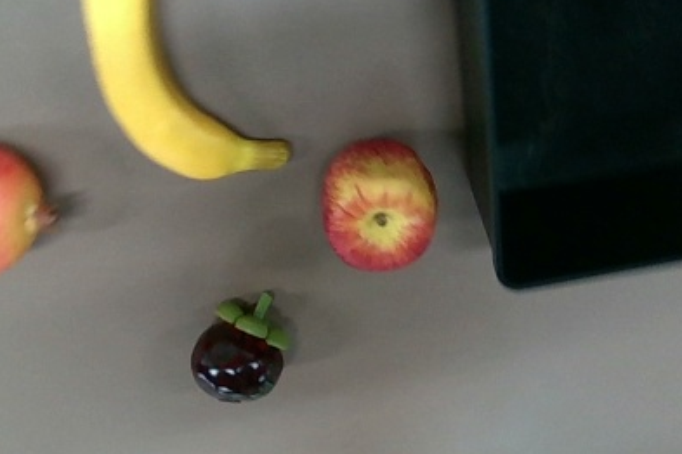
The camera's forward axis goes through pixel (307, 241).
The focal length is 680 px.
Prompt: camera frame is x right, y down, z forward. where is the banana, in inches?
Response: (-3.5, -4.1, 14.0)

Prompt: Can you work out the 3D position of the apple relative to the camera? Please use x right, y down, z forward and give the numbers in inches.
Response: (1.6, -0.8, 14.5)

